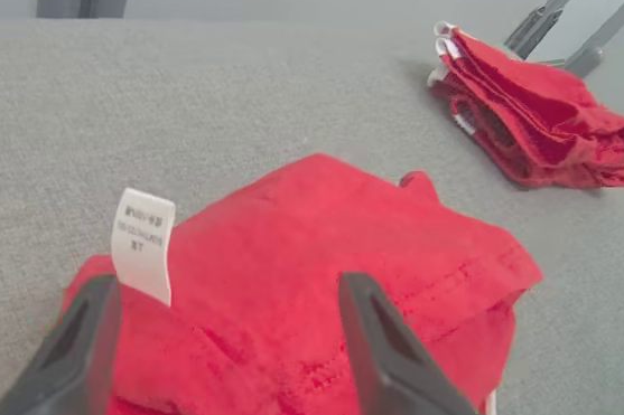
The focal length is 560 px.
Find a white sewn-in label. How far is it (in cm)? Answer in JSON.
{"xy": [145, 218], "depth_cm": 16.0}
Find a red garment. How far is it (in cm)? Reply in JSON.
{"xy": [558, 140], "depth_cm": 39.5}
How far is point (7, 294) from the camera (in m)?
0.233
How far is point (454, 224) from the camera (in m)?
0.224
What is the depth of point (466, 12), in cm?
112.3
